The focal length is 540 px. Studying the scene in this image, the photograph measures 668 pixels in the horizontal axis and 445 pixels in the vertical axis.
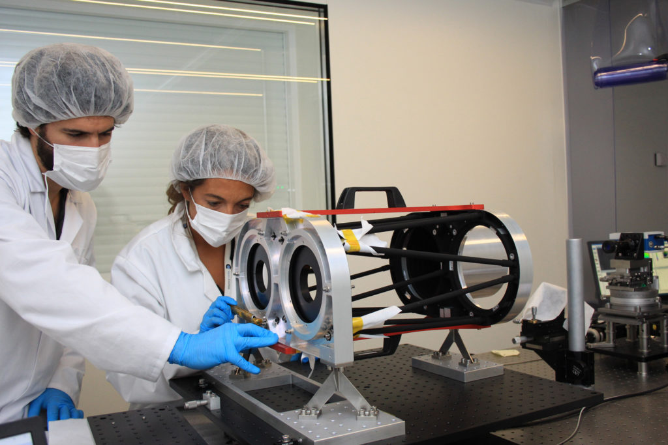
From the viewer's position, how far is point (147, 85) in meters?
2.37

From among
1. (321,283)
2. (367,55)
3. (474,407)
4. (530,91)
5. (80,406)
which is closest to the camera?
(321,283)

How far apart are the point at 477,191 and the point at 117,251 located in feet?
6.60

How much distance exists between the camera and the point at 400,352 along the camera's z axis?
1.54 meters

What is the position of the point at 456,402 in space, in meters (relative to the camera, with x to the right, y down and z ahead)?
(0.24, 0.36, 1.07)

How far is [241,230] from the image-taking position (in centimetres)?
120

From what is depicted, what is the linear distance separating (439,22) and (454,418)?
8.54ft

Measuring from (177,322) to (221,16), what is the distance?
159 centimetres

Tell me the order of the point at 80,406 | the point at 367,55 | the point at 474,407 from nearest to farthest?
the point at 474,407 < the point at 80,406 < the point at 367,55

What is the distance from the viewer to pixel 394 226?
1119mm

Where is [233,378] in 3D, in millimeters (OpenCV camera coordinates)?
(-224, 350, 1201)

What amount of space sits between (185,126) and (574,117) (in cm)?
243

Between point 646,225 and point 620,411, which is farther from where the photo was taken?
point 646,225

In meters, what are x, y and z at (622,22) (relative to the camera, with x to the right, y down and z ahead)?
(1.61, -1.12, 3.00)

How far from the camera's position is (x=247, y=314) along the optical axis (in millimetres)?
1149

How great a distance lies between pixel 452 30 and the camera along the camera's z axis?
312cm

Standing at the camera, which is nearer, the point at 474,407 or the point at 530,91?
the point at 474,407

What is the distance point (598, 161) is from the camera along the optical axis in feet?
10.8

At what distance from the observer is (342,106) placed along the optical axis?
2773mm

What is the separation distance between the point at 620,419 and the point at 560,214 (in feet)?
7.93

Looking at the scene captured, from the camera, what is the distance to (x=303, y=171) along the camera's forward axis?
2.69 metres

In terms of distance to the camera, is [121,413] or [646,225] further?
[646,225]

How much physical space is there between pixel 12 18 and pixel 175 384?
1.70m
